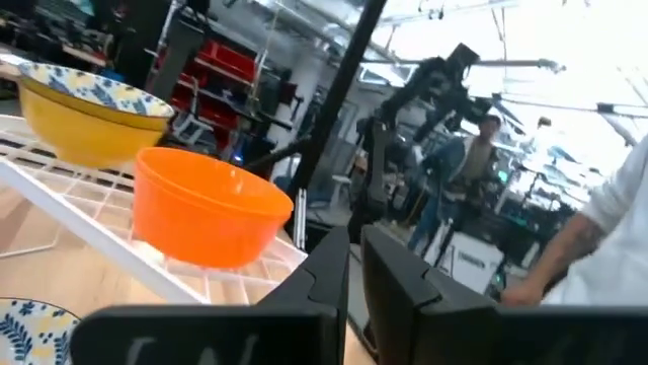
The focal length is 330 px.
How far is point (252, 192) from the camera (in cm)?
30.2
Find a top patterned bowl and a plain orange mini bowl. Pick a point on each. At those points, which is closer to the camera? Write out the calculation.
Top patterned bowl: pixel (95, 117), depth ≈ 26.2 cm
Plain orange mini bowl: pixel (213, 212), depth ≈ 19.9 cm
Compare the depths: 19.9 < 26.2
Answer: plain orange mini bowl
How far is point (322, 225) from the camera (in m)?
0.922
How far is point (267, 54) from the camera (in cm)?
402.7
